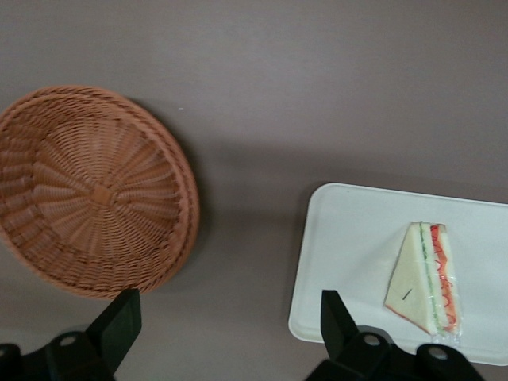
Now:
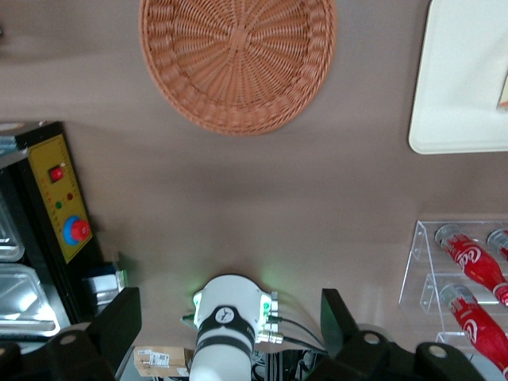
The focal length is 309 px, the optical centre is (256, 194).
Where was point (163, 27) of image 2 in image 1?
[18, 169]
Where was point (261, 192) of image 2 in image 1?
hidden
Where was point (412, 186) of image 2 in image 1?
[295, 366]
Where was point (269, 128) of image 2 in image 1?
hidden
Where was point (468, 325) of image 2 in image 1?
out of view
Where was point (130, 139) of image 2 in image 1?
out of view
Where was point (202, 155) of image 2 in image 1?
[60, 298]
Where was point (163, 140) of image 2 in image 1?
[17, 274]
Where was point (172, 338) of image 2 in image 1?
out of view
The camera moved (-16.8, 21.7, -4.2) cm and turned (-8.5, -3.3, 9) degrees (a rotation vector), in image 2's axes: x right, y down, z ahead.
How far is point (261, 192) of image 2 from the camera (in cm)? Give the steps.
Match in image 1: hidden, so can't triangulate
Depth by eye ≈ 62.5 cm
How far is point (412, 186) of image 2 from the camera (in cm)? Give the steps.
Match in image 1: (295, 366)
Lens distortion: small
Corrected for the turn = (295, 366) rotated by (8.5, 3.3, -9) degrees = (332, 303)
Disparity in y = 303 - 186 = 117 px
Pixels from centre = 303 - 194 = 109 px
Depth = (focal length × move down - pixels from centre × move ahead) / disparity = (309 × 21.7 - 109 × (-4.2)) / 117 = (6705.3 - (-457.8)) / 117 = 7163.1 / 117 = 61.2 cm
